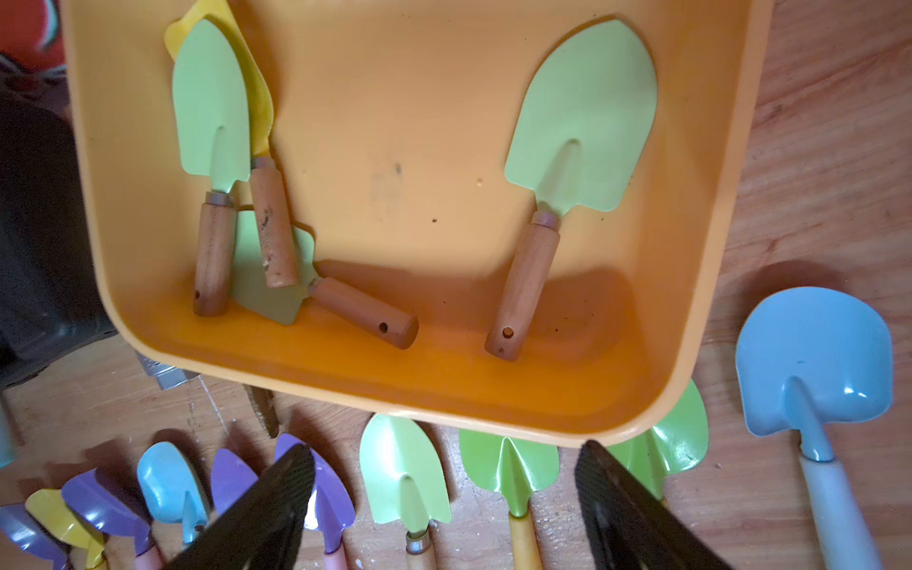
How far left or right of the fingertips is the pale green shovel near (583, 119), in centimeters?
8.1 centimeters right

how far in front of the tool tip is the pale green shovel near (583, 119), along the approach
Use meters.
0.150 meters

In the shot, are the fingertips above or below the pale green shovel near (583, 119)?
below

